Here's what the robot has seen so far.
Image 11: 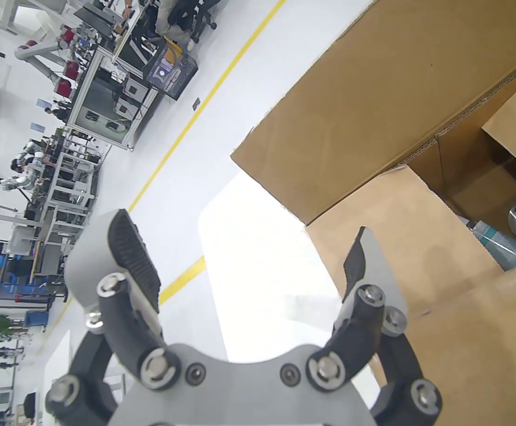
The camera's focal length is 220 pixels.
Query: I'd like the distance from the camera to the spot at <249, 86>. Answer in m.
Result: I'd estimate 1.7 metres.
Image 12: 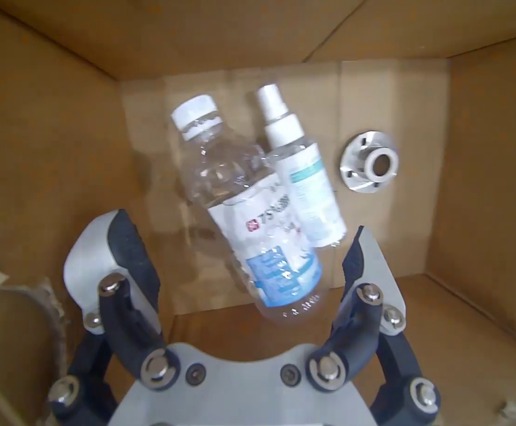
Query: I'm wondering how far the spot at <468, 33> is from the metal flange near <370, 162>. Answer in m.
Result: My estimate is 0.1 metres.
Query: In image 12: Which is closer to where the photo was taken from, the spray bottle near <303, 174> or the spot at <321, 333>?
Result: The closer one is the spray bottle near <303, 174>.
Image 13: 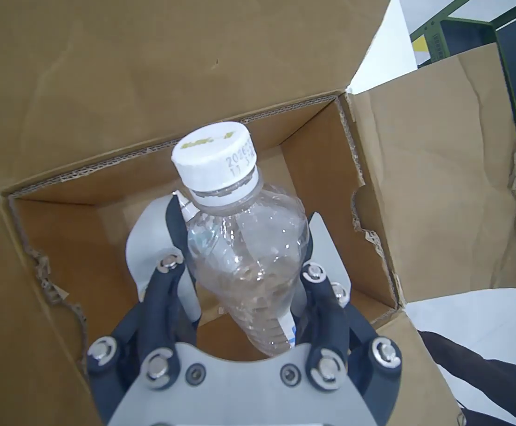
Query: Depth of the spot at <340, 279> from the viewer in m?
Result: It's roughly 0.1 metres from the lens.
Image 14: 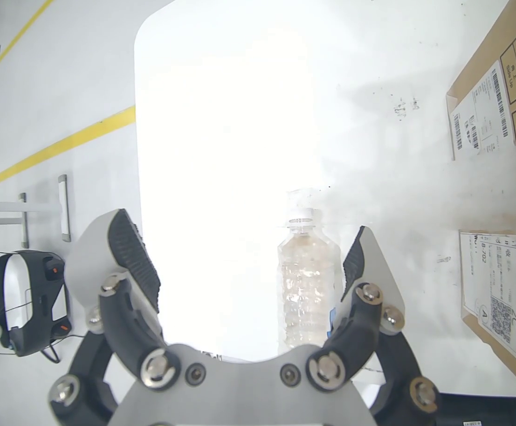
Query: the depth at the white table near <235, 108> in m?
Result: Close to 0.3 metres.
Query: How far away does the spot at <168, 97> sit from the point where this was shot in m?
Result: 0.4 metres or so.
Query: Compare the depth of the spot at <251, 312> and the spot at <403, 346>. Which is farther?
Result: It would be the spot at <251, 312>.
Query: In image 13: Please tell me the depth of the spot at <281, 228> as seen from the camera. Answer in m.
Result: Depth: 0.1 metres.
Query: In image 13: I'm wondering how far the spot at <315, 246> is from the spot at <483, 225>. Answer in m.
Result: That's roughly 0.2 metres.
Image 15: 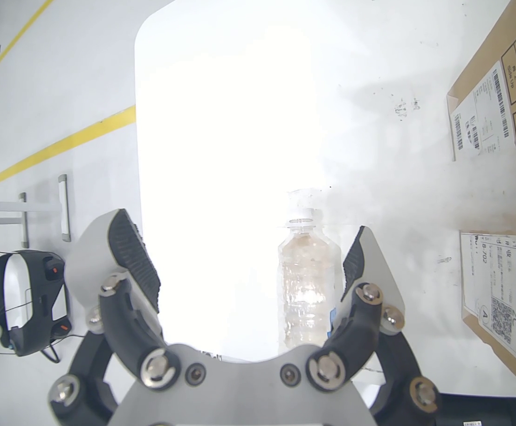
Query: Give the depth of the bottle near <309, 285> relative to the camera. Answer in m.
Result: I'd say 0.3 metres.
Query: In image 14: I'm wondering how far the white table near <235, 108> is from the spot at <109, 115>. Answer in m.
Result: Looks like 1.4 metres.
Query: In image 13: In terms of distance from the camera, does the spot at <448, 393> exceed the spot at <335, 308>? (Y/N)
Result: Y
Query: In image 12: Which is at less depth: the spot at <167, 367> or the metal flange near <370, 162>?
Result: The spot at <167, 367> is the nearer one.
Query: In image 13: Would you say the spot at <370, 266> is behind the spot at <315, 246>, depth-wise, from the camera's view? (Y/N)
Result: Y
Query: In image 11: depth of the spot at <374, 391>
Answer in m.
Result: It's 0.3 metres away.
